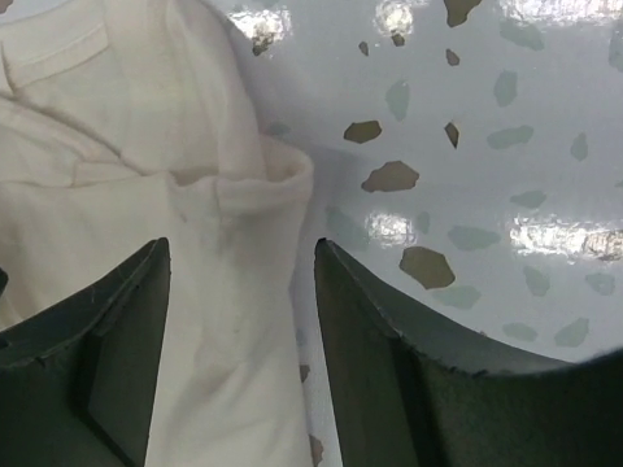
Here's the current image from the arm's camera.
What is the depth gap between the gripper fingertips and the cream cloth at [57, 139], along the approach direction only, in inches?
~3.5 in.
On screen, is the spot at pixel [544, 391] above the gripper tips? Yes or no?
No.
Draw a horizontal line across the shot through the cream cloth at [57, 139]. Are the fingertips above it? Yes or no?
No.
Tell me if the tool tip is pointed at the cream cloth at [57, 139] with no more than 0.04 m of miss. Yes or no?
No.
